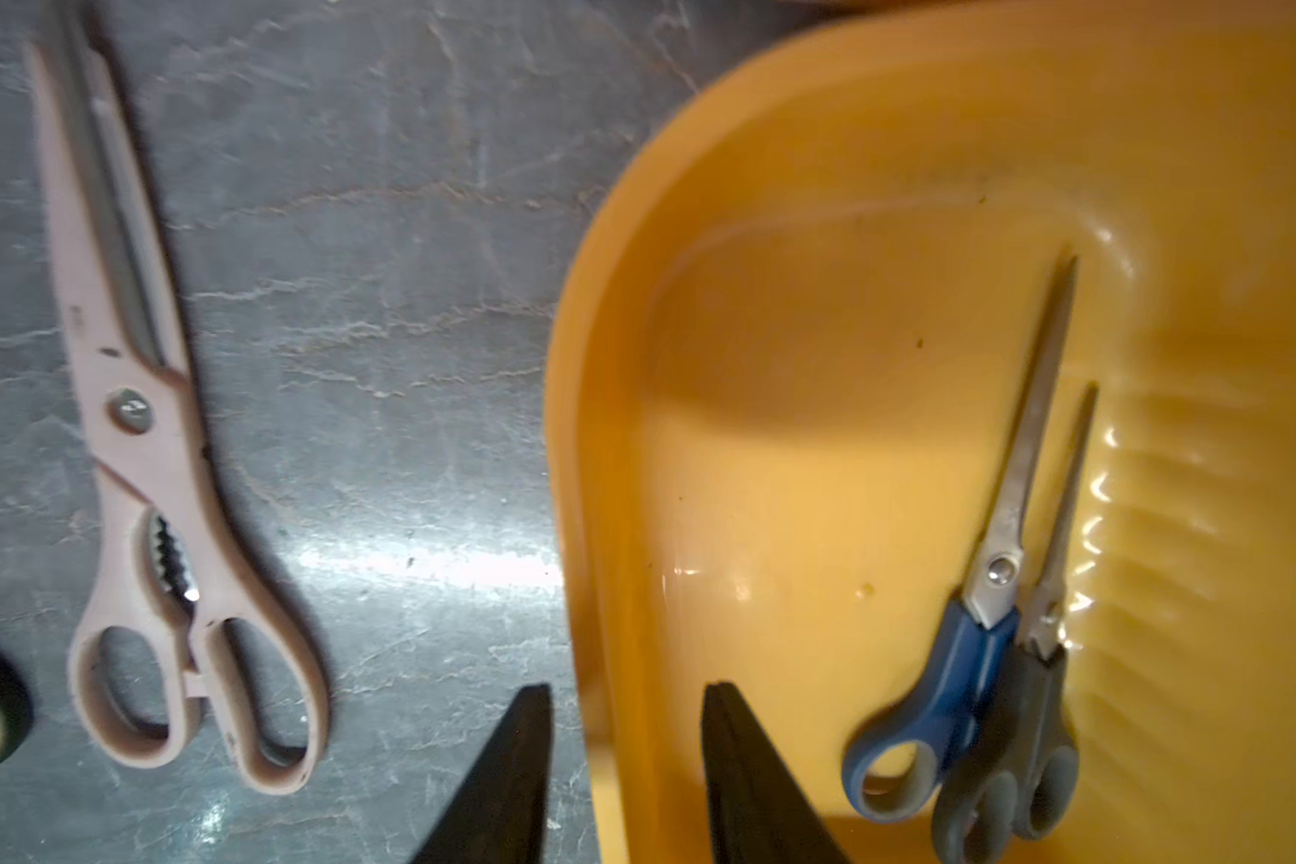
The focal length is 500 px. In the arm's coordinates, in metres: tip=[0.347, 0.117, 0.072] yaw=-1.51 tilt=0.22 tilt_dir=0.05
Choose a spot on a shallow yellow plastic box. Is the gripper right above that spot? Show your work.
Shallow yellow plastic box: at (823, 247)
Where the gripper would land: (623, 719)
Error right in the image ~ 0.052 m
Error up in the image ~ 0.086 m
Image right, in the arm's axes = (cos(yaw), sin(yaw)) = (cos(-1.51), sin(-1.51)) = (0.061, -0.998)
Image up, in the arm's axes = (-sin(yaw), cos(yaw)) = (0.998, 0.061)
Move = error right * image right + error up * image up = 0.052 * (0.061, -0.998) + 0.086 * (0.998, 0.061) = (0.089, -0.047) m
Goal = tip + move = (0.347, 0.117) + (0.089, -0.047) = (0.436, 0.070) m
Distance to move = sqrt(0.089**2 + (-0.047)**2) = 0.101 m
Lined up (within 0.02 m)? 0.101 >= 0.02, so no
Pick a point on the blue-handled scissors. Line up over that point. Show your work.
Blue-handled scissors: at (931, 722)
Where the gripper would land: (623, 719)
Error right in the image ~ 0.097 m
Error up in the image ~ -0.046 m
Image right, in the arm's axes = (cos(yaw), sin(yaw)) = (cos(-1.51), sin(-1.51)) = (0.061, -0.998)
Image up, in the arm's axes = (-sin(yaw), cos(yaw)) = (0.998, 0.061)
Move = error right * image right + error up * image up = 0.097 * (0.061, -0.998) + (-0.046) * (0.998, 0.061) = (-0.040, -0.100) m
Goal = tip + move = (0.347, 0.117) + (-0.040, -0.100) = (0.307, 0.017) m
Distance to move = sqrt((-0.040)**2 + (-0.100)**2) = 0.108 m
Lined up before moving (within 0.02 m)? 0.108 >= 0.02, so no
